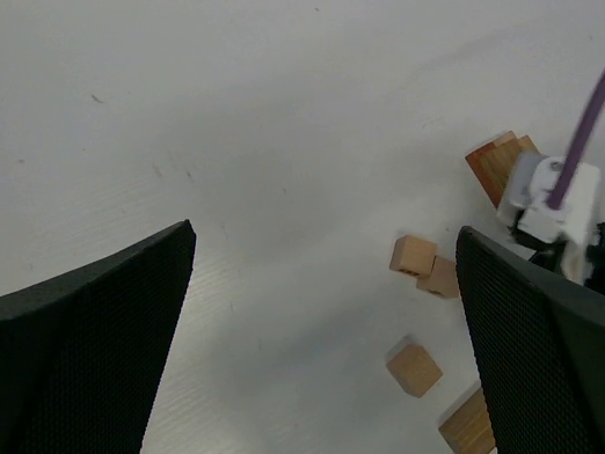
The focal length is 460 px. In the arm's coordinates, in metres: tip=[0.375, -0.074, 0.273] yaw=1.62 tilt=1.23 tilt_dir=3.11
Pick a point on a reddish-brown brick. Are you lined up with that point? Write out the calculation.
Reddish-brown brick: at (498, 162)
Spot straight below the gripper: (272, 296)
Offset right in the image: about 0.204 m
Offset up in the image: about 0.126 m
Image right, in the arm's axes = (cos(yaw), sin(yaw)) = (cos(1.62), sin(1.62)) = (-0.049, 0.999)
Image up, in the arm's axes = (-sin(yaw), cos(yaw)) = (-0.999, -0.049)
Move = offset right * image right + offset up * image up = 0.204 * (-0.049, 0.999) + 0.126 * (-0.999, -0.049) = (-0.136, 0.198) m
Target = tip + move = (0.375, -0.074) + (-0.136, 0.198) = (0.239, 0.124) m
Distance to move = sqrt((-0.136)^2 + 0.198^2) = 0.240 m
Lined up (within 0.02 m)? 0.240 >= 0.02, so no
